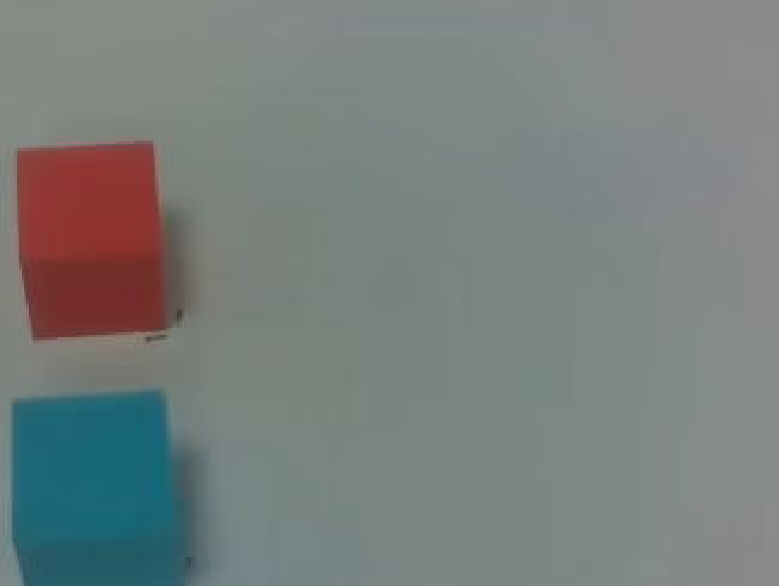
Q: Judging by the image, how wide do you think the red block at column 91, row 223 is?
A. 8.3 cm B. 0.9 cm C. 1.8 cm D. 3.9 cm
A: D.
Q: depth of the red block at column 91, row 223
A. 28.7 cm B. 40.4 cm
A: B.
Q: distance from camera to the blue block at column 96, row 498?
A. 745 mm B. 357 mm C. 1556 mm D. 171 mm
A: B.
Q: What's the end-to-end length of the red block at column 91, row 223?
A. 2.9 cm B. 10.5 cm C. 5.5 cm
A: C.
